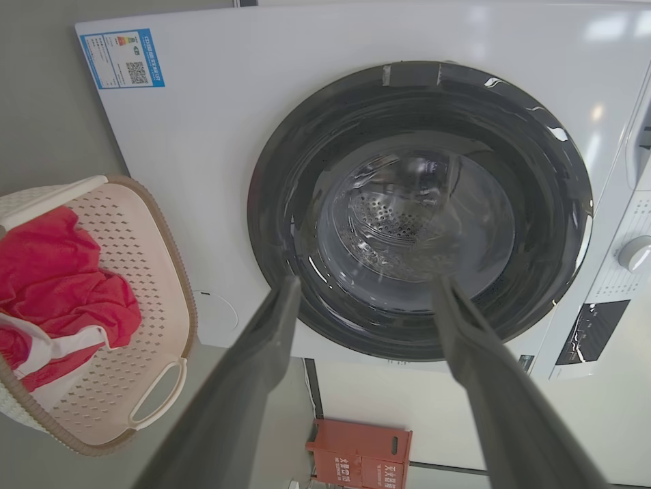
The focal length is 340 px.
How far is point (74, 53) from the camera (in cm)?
46.8
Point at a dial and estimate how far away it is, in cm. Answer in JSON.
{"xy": [637, 252], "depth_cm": 52.1}
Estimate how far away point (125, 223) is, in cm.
46.5
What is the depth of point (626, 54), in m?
0.387
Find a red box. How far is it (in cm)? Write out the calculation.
Location: (360, 455)
Edge pixels: (307, 449), (408, 462)
Apparent span = sqrt((408 - 307)**2 + (462 - 449)**2) = 102 px
Real span ~ 55.5 cm
Depth = focal length * real span / apparent span = 340 * 55.5 / 102 = 185.0 cm
